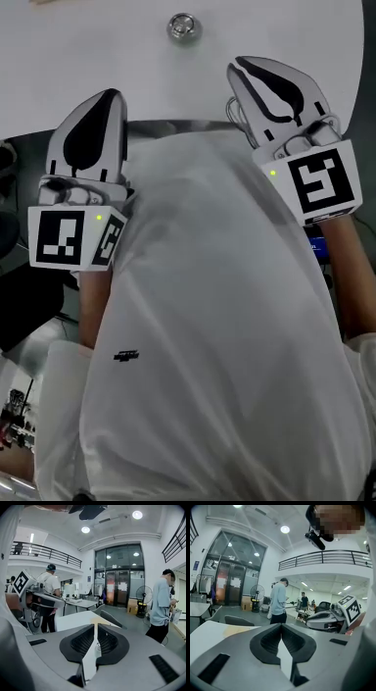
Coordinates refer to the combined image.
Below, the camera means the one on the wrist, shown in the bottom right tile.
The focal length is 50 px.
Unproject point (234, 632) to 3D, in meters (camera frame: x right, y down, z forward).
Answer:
(-0.401, 0.297, 0.318)

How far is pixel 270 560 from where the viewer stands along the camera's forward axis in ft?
10.967

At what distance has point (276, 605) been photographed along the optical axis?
3.409 ft

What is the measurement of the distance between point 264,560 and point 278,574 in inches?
53.88

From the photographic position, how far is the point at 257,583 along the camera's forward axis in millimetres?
3324

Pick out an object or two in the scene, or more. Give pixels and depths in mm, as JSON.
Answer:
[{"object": "person", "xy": [278, 601], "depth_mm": 999}, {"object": "grey chair", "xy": [237, 621], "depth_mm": 499}, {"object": "tan sheet", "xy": [237, 631], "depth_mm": 346}]

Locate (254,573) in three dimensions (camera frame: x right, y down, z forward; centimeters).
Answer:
(-182.8, -163.9, 313.0)

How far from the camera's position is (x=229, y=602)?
2.279 metres

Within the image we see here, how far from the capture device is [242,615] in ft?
6.386

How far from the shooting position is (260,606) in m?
3.152

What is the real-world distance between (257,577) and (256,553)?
166.1 centimetres

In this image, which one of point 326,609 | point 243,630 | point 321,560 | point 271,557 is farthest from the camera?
point 271,557

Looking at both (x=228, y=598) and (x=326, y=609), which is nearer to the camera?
(x=326, y=609)

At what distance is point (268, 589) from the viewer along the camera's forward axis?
12.165ft

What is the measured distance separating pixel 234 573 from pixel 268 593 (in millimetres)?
2488

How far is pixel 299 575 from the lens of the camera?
9.787 feet

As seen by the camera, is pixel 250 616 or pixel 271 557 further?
pixel 271 557

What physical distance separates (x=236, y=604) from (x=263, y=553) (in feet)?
12.677
